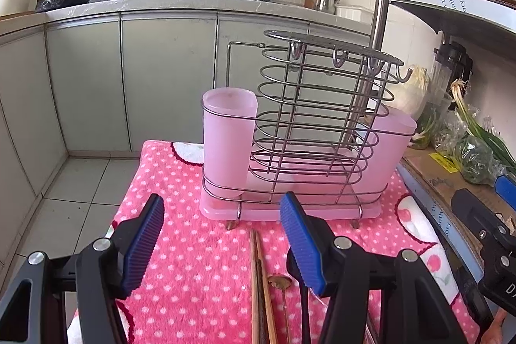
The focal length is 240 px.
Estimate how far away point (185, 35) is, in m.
0.886
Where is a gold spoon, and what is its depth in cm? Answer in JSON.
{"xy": [279, 281], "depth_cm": 23.3}
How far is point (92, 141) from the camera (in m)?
1.083
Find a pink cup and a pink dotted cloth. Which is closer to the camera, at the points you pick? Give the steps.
Pink cup: pixel (229, 137), depth ≈ 25.1 cm
Pink dotted cloth: pixel (190, 309), depth ≈ 20.0 cm
Compare the depths: 20.0 < 25.1
Closer to the camera: pink dotted cloth
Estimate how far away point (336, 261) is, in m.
0.069
